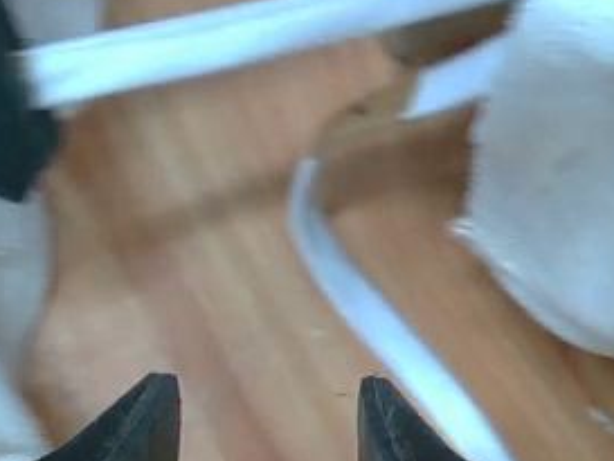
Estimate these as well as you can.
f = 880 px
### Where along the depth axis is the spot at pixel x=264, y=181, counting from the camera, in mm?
around 240 mm

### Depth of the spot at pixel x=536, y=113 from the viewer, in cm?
around 14.5 cm

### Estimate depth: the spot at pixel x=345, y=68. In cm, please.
around 25.2 cm

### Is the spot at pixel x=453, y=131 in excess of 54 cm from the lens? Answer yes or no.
no

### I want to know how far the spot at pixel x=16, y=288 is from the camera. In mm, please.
around 212 mm

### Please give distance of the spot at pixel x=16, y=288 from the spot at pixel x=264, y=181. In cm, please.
around 7.1 cm

